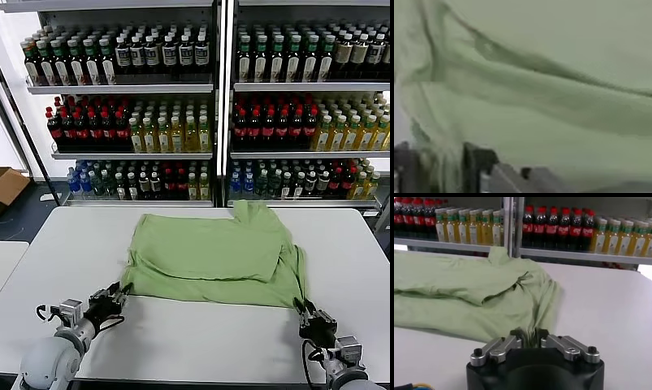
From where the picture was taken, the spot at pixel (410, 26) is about 34.1 cm away.
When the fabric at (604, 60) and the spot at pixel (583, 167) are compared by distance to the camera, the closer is the spot at pixel (583, 167).
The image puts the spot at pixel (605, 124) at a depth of 30.4 cm.
